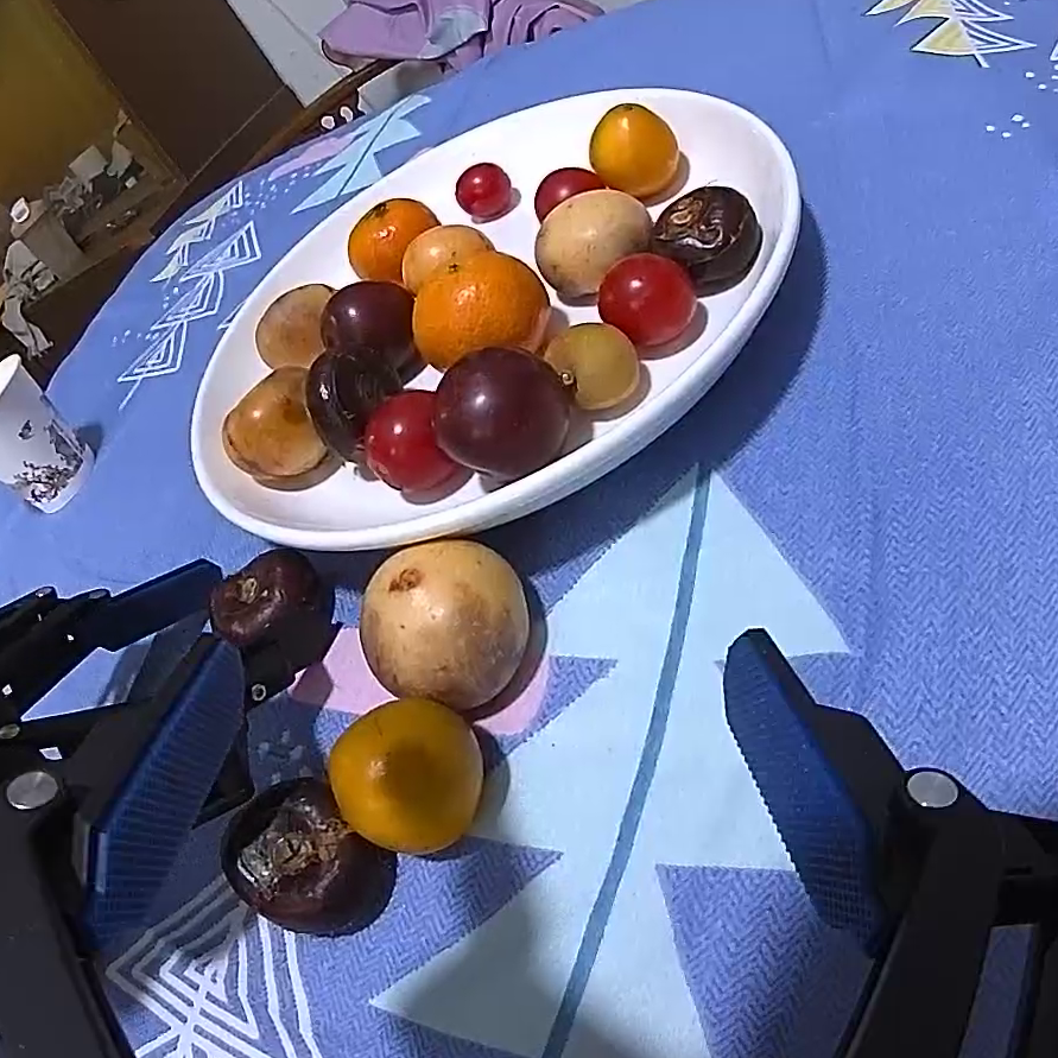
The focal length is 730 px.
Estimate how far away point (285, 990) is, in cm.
15.2
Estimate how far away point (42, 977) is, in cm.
4.3
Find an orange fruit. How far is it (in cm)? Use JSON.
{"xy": [406, 766], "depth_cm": 15.2}
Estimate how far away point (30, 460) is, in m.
0.38
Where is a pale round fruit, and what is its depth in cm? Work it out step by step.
Pixel: (445, 610)
Edges: (363, 602), (528, 639)
Size in the image = sqrt((528 - 363)**2 + (639 - 602)**2) = 169 px
Physical size ~ 4.3 cm
Depth = focal length * physical size / size in the image = 730 * 4.3 / 169 = 18.6 cm
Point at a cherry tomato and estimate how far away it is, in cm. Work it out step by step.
Pixel: (644, 293)
Edges: (610, 269), (685, 328)
Size in the image = sqrt((685 - 610)**2 + (328 - 269)**2) = 95 px
Physical size ~ 3.0 cm
Depth = focal length * physical size / size in the image = 730 * 3.0 / 95 = 23.1 cm
